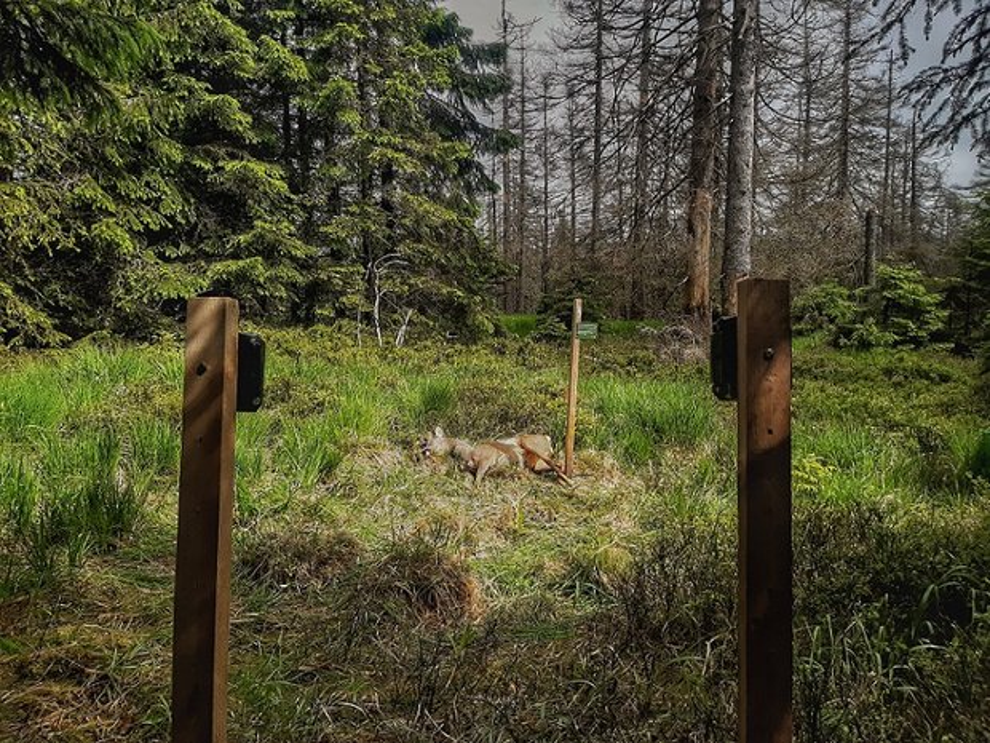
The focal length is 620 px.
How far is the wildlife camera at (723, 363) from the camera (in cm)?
155.0
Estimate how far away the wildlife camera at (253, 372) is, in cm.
150.5
